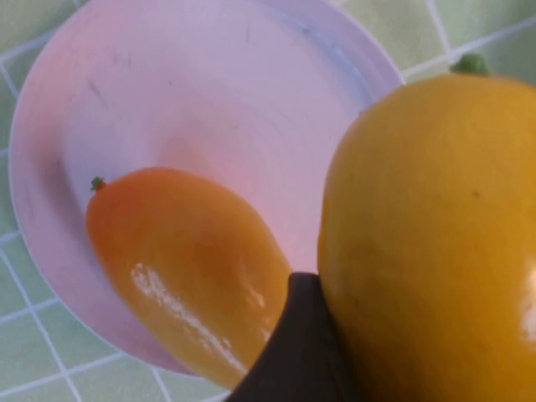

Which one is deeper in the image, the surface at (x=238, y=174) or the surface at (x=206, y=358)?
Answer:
The surface at (x=238, y=174)
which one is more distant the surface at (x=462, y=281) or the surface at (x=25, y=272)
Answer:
The surface at (x=25, y=272)
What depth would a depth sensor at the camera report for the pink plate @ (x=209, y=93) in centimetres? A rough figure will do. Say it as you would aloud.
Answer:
Twenty-four centimetres
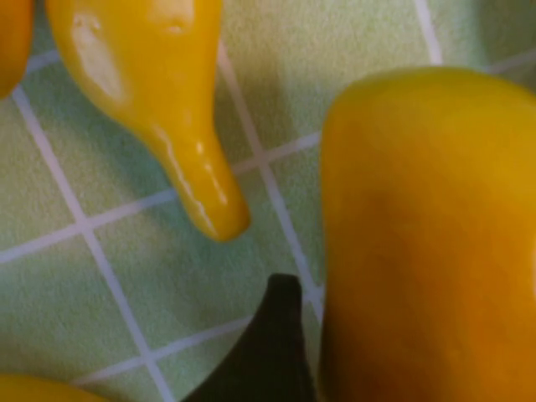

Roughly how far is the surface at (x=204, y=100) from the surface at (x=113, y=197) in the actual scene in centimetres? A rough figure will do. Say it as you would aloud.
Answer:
Four centimetres
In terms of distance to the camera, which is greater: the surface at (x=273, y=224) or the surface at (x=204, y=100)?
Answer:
The surface at (x=273, y=224)
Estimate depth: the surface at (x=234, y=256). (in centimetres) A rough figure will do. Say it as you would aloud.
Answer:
Thirteen centimetres
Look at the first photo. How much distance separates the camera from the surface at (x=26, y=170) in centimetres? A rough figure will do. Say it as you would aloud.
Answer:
Twenty-four centimetres
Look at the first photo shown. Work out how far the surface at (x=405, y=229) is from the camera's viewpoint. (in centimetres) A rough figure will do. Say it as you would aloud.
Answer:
Eight centimetres
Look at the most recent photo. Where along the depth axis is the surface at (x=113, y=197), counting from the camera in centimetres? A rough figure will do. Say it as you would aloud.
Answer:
Thirteen centimetres
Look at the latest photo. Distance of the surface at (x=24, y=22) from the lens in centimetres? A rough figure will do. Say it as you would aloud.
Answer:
Ten centimetres
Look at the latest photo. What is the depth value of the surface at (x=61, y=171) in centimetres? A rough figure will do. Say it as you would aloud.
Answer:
Twelve centimetres
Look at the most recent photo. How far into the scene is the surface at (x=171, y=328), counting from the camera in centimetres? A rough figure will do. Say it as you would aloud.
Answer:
Thirteen centimetres
